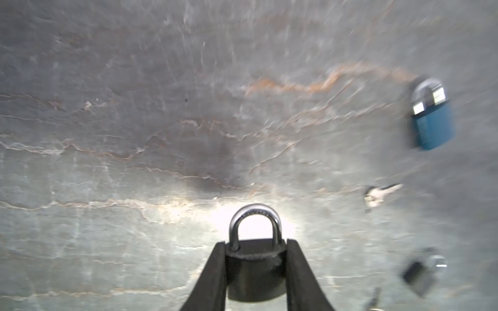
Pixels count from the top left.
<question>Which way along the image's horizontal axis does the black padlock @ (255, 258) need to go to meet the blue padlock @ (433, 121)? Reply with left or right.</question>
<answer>right</answer>
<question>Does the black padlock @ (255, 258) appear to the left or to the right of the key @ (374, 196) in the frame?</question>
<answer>left</answer>
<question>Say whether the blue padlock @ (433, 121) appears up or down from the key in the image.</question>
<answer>up</answer>
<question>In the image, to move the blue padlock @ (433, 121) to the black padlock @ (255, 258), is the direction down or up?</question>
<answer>down</answer>
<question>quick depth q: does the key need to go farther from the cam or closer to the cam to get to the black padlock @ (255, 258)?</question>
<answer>closer</answer>
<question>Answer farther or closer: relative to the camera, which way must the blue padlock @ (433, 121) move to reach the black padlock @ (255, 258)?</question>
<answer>closer</answer>
